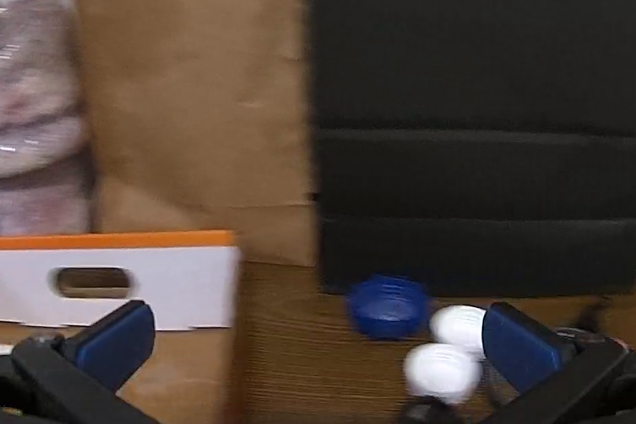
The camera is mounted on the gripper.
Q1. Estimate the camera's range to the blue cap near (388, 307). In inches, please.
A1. 13.3 in

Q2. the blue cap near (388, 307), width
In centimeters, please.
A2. 5.5 cm

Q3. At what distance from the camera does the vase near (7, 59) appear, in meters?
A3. 0.349 m

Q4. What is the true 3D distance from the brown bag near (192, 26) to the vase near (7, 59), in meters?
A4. 0.160 m

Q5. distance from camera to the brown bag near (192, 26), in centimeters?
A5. 37.1 cm

